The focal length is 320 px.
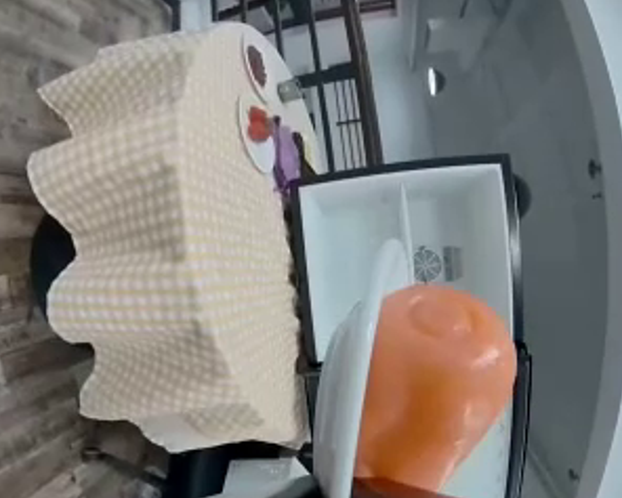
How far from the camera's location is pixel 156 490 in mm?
895

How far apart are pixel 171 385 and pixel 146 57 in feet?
1.531

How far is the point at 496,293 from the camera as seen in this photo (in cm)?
58.2

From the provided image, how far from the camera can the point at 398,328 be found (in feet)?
0.337

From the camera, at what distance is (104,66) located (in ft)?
1.413

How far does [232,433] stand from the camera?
457 millimetres

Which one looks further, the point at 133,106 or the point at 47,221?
the point at 47,221

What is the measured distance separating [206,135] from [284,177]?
244mm

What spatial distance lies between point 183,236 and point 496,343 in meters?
0.320

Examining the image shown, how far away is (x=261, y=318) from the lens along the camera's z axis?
1.570 ft

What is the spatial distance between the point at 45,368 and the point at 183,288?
27.83 inches

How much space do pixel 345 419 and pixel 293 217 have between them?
570mm

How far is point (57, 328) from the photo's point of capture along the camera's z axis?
1.175 feet

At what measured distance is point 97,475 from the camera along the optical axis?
0.707 metres

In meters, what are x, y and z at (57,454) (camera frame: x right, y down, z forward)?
(-0.707, 0.510, 0.619)

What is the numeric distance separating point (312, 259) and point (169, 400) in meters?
0.372

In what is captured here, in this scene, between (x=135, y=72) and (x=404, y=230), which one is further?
(x=404, y=230)

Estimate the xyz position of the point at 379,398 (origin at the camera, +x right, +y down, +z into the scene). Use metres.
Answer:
(0.023, 0.049, 0.096)

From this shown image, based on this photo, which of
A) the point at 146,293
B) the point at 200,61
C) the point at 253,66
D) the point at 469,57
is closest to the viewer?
the point at 146,293

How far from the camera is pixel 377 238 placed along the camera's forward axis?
78.0 centimetres

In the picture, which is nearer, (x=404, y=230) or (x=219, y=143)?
(x=219, y=143)

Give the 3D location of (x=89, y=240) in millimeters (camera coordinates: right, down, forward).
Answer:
(-304, -23, 401)

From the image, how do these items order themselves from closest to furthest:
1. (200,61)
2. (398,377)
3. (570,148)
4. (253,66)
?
(398,377)
(200,61)
(253,66)
(570,148)
